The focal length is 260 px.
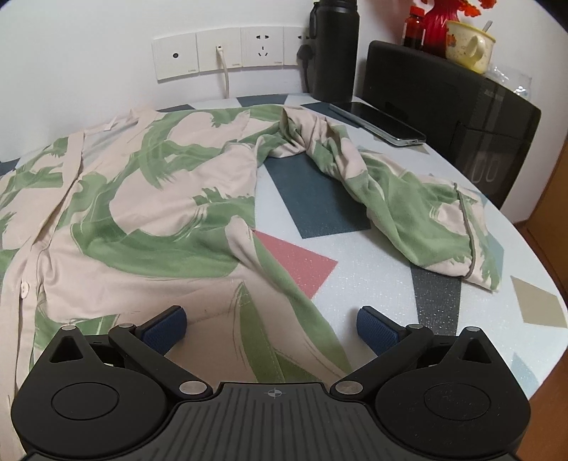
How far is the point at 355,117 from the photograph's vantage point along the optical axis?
0.38 meters

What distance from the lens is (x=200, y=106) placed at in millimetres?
450

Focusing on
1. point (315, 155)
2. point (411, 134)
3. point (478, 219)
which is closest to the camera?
point (478, 219)

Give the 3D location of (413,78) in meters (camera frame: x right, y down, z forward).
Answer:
(0.250, -0.296, 0.354)

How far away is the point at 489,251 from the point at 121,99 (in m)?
0.64

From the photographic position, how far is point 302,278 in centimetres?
17.8

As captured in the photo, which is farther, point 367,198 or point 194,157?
point 194,157

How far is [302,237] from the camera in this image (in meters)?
0.20

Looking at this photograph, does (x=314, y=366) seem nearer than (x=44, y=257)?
Yes

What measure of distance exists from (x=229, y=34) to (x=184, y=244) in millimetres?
457

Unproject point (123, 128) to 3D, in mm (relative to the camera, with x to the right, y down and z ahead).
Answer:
(-268, -213, 395)

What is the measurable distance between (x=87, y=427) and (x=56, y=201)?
318 mm

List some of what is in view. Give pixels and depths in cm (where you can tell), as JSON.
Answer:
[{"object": "red vase", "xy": [435, 23]}, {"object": "brown glass bottle", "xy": [415, 30]}, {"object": "black flask", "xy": [336, 49], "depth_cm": 38.3}, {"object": "wall socket strip", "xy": [227, 53], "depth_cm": 42.1}, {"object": "cream mug", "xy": [468, 44]}, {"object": "black appliance", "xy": [454, 106], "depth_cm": 29.3}]

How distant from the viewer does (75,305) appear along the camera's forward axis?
0.514 ft

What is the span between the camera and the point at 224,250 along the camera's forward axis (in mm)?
186

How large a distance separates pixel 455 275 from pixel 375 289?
0.232 feet

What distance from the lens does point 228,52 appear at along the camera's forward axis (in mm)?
421

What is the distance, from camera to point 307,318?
0.504ft
